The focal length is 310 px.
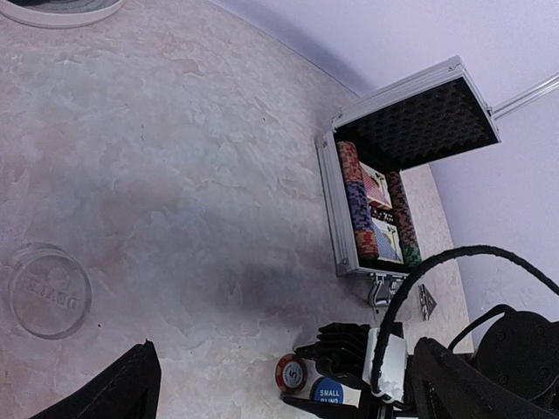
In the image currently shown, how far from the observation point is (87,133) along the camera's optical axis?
0.729ft

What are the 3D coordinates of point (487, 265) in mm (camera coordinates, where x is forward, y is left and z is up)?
(735, -592, -158)

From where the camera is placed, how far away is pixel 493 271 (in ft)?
2.354

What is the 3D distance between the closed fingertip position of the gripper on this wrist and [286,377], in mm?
201

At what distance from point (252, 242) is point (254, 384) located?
136mm

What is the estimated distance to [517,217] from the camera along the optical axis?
27.23 inches

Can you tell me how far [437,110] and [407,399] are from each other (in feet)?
1.196

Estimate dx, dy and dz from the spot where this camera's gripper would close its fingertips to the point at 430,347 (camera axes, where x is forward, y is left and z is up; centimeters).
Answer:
(-1.2, -4.6, 0.8)

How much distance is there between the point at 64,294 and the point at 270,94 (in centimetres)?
36.4

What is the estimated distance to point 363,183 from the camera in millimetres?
413

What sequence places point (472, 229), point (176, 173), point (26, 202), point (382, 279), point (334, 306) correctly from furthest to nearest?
point (472, 229), point (382, 279), point (334, 306), point (176, 173), point (26, 202)

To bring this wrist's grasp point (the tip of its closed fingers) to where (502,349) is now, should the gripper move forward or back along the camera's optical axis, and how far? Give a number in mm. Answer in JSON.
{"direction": "forward", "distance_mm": 36}

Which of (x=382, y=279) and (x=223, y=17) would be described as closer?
(x=382, y=279)

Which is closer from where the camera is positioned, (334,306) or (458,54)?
(334,306)

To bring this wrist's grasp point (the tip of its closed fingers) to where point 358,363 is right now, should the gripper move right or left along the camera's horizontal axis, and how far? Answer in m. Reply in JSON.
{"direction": "right", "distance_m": 0.046}

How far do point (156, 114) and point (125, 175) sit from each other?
78 millimetres

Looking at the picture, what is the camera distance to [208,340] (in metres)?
0.232

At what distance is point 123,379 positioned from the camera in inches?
2.77

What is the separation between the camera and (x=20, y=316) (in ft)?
0.467

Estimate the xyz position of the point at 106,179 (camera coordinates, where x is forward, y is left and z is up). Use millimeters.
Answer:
(222, 141, 25)

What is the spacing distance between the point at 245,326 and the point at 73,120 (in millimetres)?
236

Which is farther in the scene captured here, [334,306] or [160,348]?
[334,306]

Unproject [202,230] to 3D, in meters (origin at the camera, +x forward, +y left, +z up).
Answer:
(0.270, 0.070, -0.018)

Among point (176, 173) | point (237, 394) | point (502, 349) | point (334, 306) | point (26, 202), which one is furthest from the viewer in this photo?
point (334, 306)

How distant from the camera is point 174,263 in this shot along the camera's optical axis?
0.785 feet

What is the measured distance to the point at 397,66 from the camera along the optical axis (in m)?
0.627

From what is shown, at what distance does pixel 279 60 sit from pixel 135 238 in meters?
0.396
